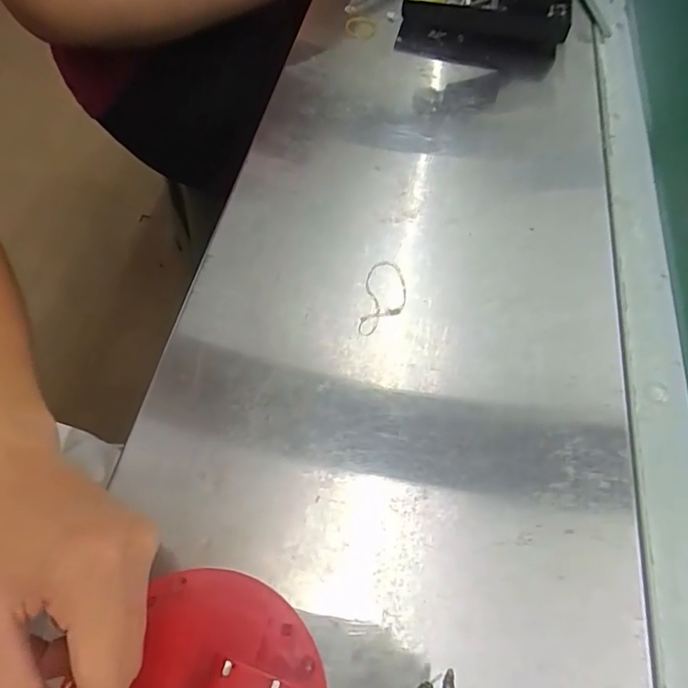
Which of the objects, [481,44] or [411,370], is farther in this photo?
[481,44]

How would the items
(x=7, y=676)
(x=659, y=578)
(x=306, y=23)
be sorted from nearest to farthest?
(x=7, y=676) < (x=659, y=578) < (x=306, y=23)

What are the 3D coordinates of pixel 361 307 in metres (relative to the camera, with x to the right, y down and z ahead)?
(0.012, -0.025, 0.360)

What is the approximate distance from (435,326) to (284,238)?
135mm

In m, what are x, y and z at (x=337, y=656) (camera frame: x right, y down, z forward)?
(-0.005, 0.215, 0.352)

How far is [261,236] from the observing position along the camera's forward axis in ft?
1.291

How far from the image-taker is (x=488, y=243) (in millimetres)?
387

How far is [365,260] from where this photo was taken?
378 mm

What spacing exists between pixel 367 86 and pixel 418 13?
105mm

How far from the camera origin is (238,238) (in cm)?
38.8

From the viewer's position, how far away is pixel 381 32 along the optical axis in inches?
21.18

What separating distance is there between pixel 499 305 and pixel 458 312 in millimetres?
31

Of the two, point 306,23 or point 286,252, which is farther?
point 306,23

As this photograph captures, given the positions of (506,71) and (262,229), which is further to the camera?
(506,71)

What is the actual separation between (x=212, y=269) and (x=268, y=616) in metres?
0.232

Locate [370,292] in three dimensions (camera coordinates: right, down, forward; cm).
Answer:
(1.9, -3.7, 36.4)

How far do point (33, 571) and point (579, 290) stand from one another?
349mm

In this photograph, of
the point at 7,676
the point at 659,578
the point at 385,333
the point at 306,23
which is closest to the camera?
the point at 7,676

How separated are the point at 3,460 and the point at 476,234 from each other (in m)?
0.327

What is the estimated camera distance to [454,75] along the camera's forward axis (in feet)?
1.811

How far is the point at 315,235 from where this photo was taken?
393mm

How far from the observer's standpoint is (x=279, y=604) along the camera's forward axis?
10.29 inches

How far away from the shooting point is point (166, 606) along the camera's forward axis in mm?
256
